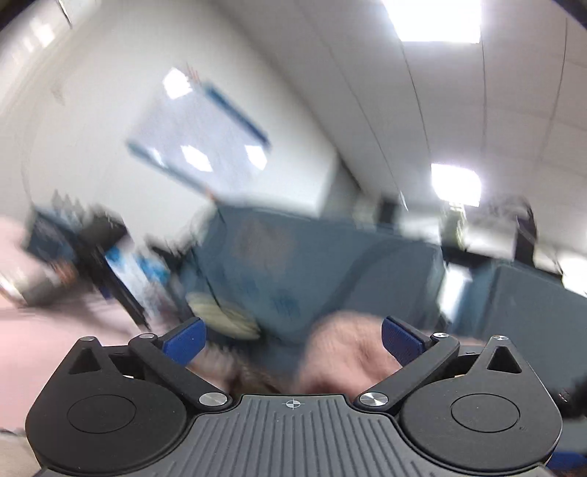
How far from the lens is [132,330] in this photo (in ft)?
1.176

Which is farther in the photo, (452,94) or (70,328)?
(452,94)

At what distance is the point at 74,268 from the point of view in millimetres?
290

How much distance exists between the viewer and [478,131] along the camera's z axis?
1.852 meters

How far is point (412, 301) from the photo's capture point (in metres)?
0.303

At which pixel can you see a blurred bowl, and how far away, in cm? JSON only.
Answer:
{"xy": [224, 316], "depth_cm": 39.2}

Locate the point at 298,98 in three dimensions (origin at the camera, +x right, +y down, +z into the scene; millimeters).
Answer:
(37, -1622, 2569)

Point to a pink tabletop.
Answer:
(54,330)

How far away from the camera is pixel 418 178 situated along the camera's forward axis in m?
3.142

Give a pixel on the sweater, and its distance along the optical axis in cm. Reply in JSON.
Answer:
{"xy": [345, 352], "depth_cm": 17.3}

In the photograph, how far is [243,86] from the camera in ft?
6.706

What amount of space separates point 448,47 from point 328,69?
1085 millimetres

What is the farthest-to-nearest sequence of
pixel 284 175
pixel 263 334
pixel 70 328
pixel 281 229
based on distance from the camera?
pixel 284 175 > pixel 281 229 > pixel 263 334 > pixel 70 328

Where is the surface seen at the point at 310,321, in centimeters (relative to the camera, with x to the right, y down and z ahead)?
(2.3, 9.6, 37.2)

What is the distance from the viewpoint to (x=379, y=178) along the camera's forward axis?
11.704ft

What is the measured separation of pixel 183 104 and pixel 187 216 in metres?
0.878

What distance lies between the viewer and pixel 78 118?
1.138m

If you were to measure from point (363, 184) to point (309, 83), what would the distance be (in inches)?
79.44

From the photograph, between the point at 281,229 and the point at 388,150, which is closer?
the point at 281,229

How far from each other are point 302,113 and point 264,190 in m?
0.984
